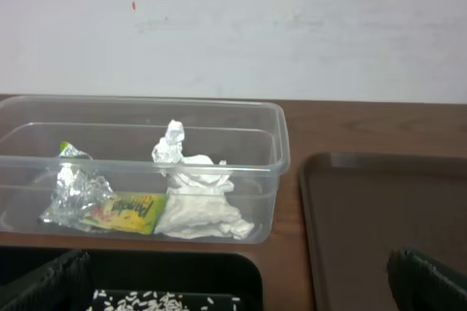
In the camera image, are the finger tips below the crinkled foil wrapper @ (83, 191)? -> yes
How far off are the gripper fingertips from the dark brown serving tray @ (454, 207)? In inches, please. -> around 14.1 inches
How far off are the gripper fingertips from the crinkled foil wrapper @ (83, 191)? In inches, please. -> around 8.8 inches
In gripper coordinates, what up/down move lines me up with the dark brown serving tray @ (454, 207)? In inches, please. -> 5.5 inches down
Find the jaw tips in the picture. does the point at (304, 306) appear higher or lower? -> lower
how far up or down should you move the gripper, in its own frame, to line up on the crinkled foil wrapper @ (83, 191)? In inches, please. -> 3.1 inches down
